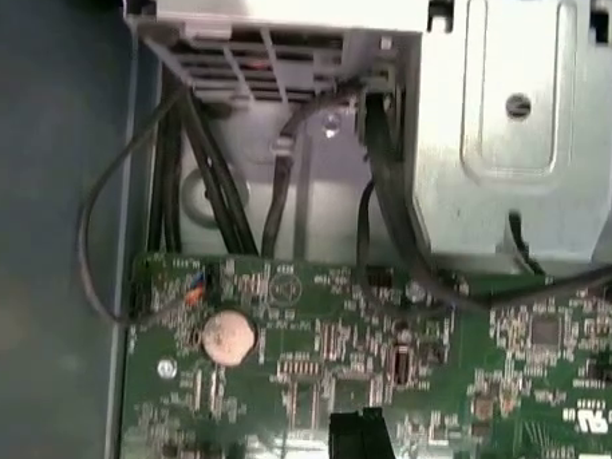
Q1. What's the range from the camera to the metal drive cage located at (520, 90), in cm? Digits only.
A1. 12.4

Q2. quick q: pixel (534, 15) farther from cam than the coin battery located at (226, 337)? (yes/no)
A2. no

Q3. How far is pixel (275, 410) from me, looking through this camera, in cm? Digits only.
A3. 20.7

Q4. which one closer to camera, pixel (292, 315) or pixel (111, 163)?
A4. pixel (111, 163)

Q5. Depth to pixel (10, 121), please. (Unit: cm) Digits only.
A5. 12.9

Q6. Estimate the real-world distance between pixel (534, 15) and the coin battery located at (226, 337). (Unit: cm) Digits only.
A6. 14.8

